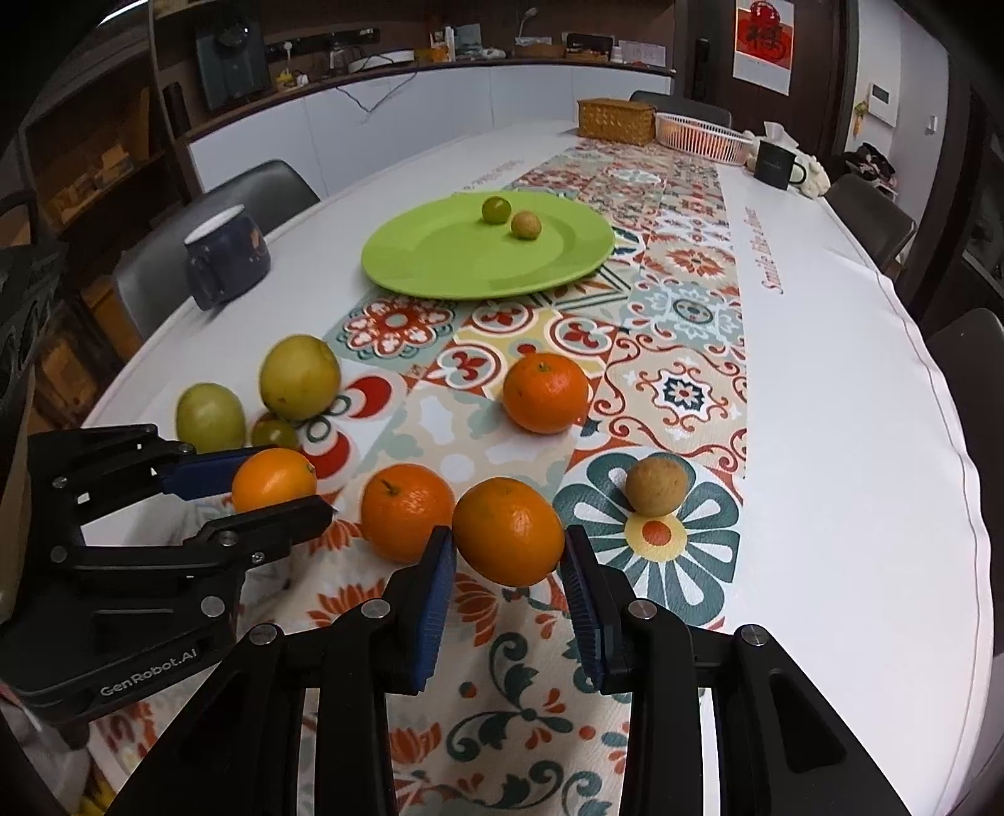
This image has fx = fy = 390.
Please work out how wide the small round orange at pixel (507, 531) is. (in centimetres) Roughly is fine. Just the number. 3
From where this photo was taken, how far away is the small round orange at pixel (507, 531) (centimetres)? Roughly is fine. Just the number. 10
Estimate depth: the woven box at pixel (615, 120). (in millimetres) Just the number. 613
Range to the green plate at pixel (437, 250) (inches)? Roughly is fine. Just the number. 12
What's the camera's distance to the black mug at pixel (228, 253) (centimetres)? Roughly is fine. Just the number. 28
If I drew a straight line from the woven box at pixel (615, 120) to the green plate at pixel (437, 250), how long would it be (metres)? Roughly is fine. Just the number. 0.67
